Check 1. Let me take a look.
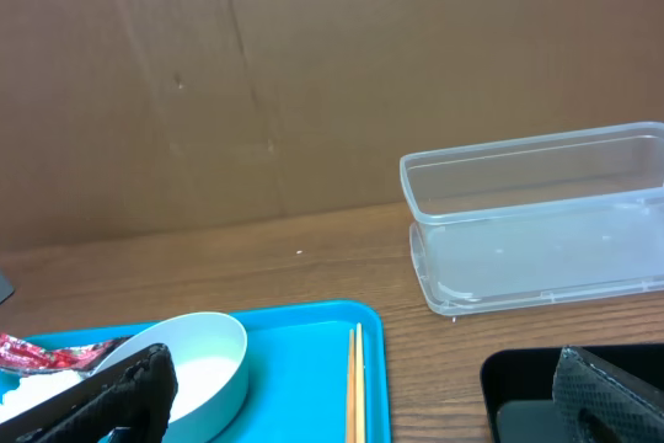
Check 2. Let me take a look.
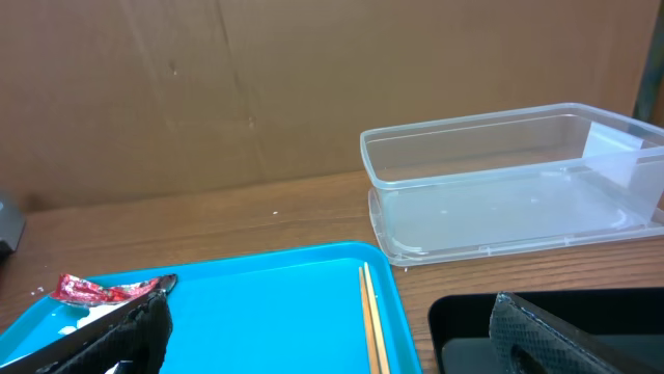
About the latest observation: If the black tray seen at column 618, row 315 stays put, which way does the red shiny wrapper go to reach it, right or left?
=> right
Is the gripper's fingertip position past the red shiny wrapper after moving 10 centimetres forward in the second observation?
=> no
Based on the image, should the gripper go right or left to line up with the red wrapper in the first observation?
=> left
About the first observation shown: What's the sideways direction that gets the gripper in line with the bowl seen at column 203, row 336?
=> left
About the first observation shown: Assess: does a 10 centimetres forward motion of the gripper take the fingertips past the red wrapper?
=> no
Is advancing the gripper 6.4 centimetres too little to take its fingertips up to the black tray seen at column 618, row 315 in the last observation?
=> yes
